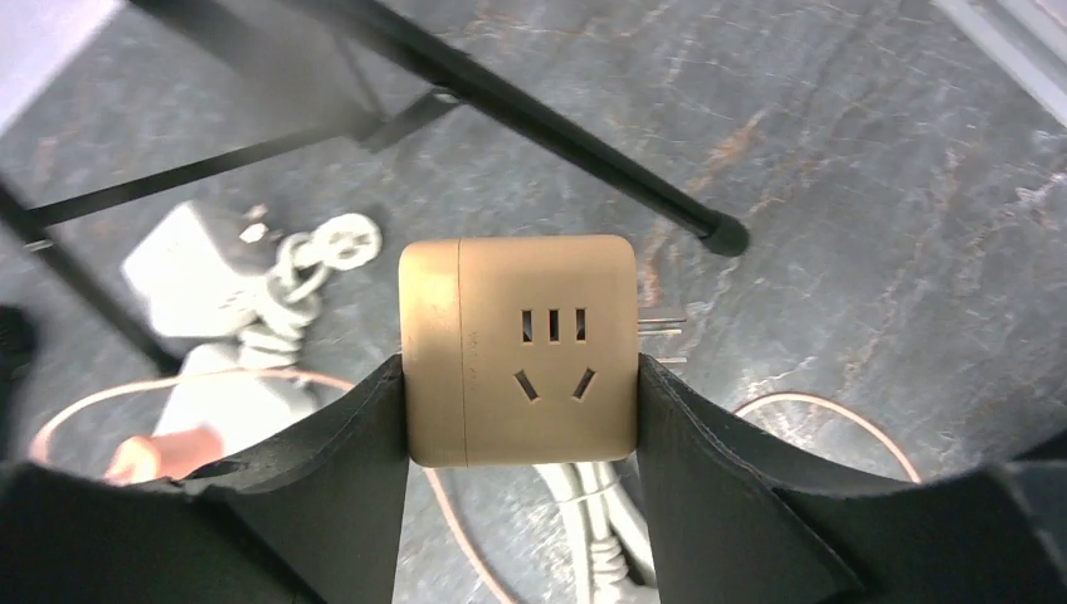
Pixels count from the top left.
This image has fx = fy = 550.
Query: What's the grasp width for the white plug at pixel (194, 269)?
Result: Something like 71 mm.
